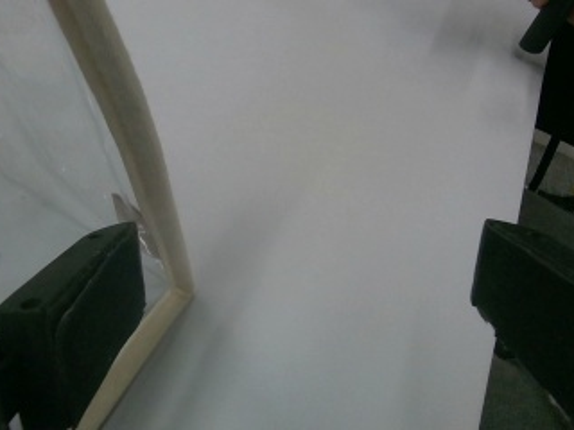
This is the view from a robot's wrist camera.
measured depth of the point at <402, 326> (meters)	0.20
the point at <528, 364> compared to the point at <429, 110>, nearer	point at <528, 364>
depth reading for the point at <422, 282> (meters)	0.22
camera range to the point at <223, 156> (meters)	0.24
